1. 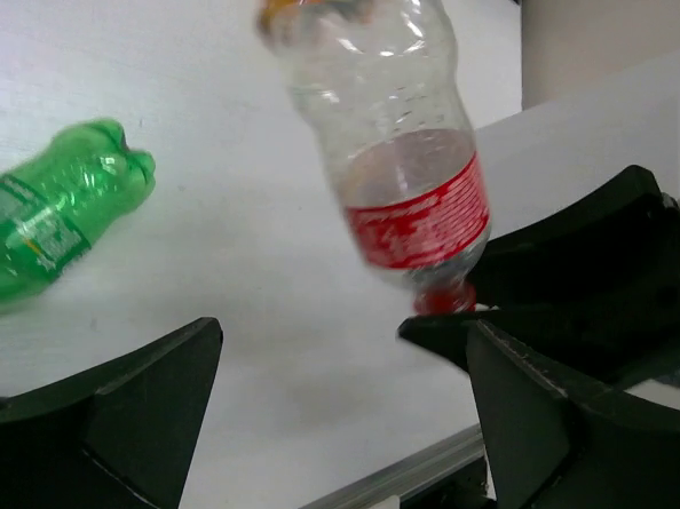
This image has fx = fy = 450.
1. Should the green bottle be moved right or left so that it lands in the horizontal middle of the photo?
right
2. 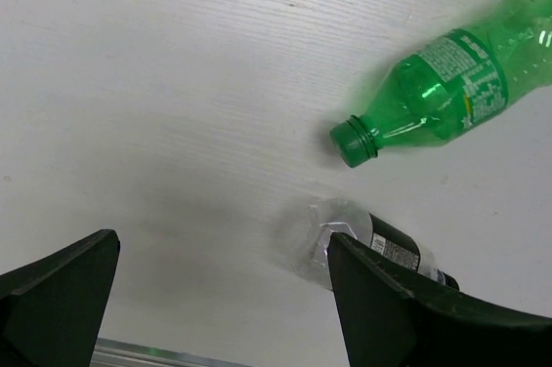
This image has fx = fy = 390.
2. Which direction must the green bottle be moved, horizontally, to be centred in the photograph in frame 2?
left
